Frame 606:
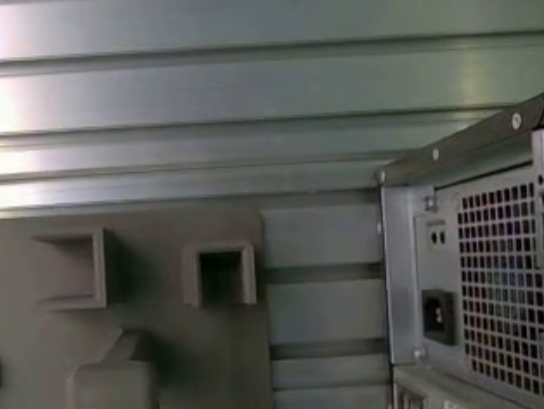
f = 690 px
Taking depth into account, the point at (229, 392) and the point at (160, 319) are 5 centimeters apart.
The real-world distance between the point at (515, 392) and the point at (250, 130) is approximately 18 centimeters.
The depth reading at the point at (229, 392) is 35 centimeters.
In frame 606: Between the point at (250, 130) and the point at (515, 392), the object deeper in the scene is the point at (250, 130).
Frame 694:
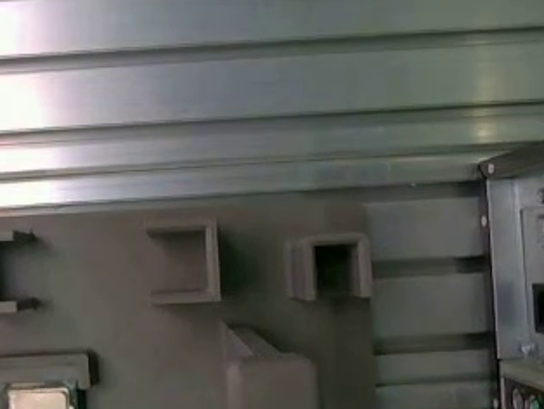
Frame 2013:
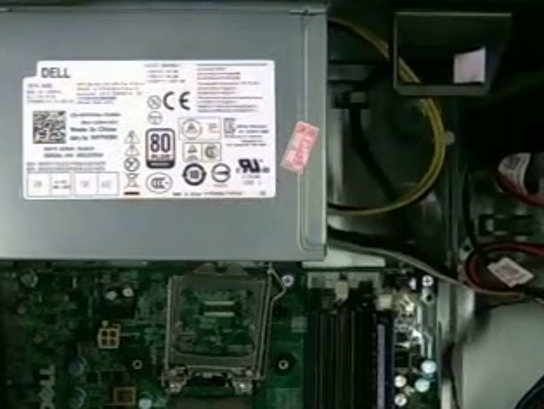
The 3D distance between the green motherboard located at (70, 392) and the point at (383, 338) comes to 16 centimeters.
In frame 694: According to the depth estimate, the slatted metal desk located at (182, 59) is 37 centimeters from the camera.
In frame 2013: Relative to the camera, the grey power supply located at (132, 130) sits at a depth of 21 centimeters.
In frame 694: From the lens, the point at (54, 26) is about 36 centimeters away.
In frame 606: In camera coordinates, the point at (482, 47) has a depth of 39 centimeters.
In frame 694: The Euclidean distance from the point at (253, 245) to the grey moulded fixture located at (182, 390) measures 8 centimeters.
